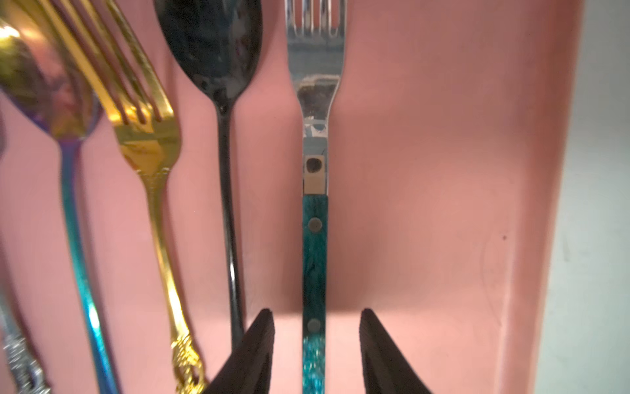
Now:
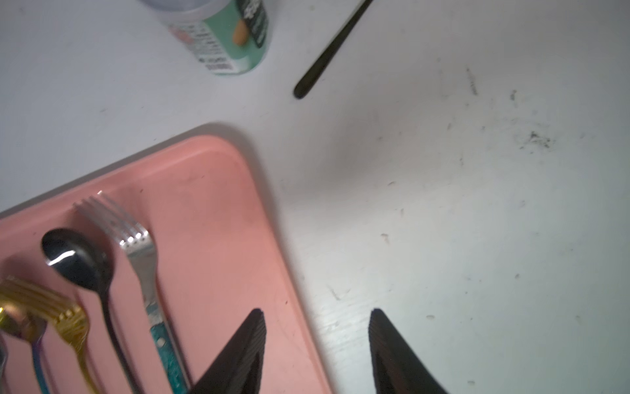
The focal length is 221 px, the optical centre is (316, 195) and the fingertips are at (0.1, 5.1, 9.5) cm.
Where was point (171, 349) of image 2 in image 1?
[323, 242]
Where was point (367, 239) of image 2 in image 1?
out of view
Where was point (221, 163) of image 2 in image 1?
out of view
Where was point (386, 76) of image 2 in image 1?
out of view
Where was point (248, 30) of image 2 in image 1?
out of view
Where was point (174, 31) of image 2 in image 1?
out of view
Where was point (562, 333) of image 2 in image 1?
out of view
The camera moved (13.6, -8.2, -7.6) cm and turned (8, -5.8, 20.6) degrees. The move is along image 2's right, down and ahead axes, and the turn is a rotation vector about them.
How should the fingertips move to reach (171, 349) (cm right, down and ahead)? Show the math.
In image 1: (323, 242)
Lens distortion: small
Corrected for the turn = (323, 242) rotated by (-8, 5.8, -20.6) degrees = (369, 266)
Shift in x = 369 - 171 = 198 px
Pixels from centre = 369 - 316 = 53 px
Depth = (focal length * move right - pixels from centre * move ahead) / shift = (221 * 13.6 - 53 * (-7.6)) / 198 = (3005.6 - (-402.8)) / 198 = 3408.4 / 198 = 17.2 cm
Right of the camera ~ -11.3 cm
Down from the camera ~ 11.2 cm
Offset = (right, down, depth) - fingertips = (-11.3, 11.2, 17.2) - (0.1, 5.1, 9.5) = (-11.4, 6.1, 7.7) cm
Between the fingers? no
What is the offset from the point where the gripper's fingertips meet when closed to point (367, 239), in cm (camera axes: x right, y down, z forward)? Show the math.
In image 1: out of view, so can't triangulate
Estimated depth ~ 17.8 cm
Right of the camera ~ 4.2 cm
Down from the camera ~ 3.3 cm
Offset = (right, down, depth) - fingertips = (4.2, 3.3, 17.8) - (0.1, 5.1, 9.5) = (4.1, -1.8, 8.3) cm
Between the fingers? no
